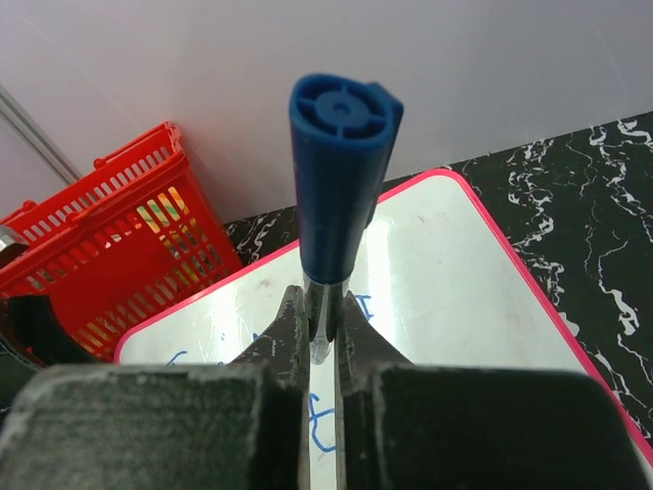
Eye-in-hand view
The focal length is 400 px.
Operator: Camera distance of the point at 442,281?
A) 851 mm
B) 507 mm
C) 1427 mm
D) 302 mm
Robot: D
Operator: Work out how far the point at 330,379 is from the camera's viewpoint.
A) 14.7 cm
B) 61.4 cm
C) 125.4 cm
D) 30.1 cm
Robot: D
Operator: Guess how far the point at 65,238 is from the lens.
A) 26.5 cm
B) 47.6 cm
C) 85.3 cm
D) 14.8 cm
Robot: B
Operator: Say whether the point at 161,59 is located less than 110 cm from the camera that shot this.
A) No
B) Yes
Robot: B
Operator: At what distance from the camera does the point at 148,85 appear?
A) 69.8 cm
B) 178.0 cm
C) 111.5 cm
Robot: A
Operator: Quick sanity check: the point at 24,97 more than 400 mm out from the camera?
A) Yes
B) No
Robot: A
